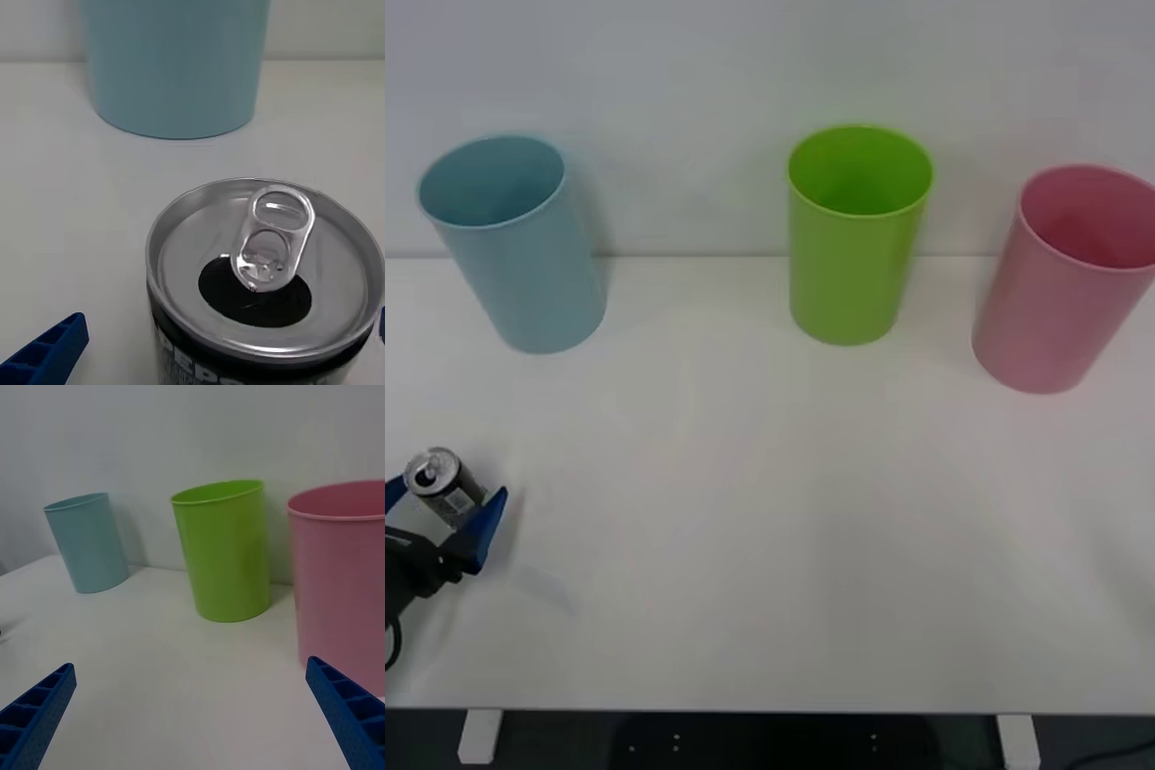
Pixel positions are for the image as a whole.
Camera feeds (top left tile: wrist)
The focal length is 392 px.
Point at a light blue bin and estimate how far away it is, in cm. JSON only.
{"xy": [168, 0], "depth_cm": 24.8}
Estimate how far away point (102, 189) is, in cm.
25.2
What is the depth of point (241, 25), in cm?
27.6
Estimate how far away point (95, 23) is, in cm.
27.3
